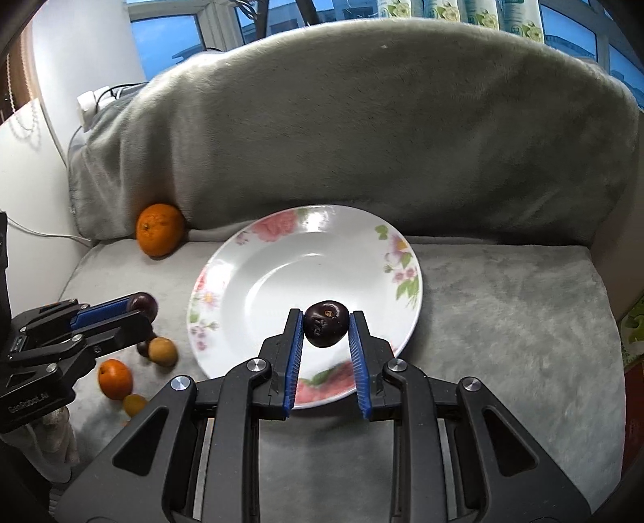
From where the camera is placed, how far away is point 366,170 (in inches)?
7.63

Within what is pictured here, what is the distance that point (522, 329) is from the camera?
138mm

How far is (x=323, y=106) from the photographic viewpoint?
0.515 feet

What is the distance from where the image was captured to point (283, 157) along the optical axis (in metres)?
0.20

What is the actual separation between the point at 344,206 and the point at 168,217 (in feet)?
0.73

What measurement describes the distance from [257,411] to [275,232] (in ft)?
0.61

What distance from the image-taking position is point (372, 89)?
0.14m

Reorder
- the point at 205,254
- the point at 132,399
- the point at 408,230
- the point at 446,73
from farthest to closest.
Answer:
the point at 205,254, the point at 408,230, the point at 132,399, the point at 446,73

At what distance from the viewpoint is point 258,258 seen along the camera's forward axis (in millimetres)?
226

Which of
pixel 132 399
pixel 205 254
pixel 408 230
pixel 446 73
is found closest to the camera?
pixel 446 73

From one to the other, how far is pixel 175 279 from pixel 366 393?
256mm

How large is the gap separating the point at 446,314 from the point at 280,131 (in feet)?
0.62

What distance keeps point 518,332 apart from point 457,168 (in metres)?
0.14

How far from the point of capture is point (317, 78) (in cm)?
14.1

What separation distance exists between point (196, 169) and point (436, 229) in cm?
24.3

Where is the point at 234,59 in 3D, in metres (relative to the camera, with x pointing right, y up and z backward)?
(-0.069, 0.158, -0.139)

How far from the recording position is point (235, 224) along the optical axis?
11.13 inches

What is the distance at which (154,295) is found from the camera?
0.24 m

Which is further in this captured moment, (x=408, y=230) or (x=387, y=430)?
(x=408, y=230)

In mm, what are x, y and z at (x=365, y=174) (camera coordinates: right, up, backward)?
(36, 73, -197)

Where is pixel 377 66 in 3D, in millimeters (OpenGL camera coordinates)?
(37, 131, -127)

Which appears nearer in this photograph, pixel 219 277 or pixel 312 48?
pixel 312 48
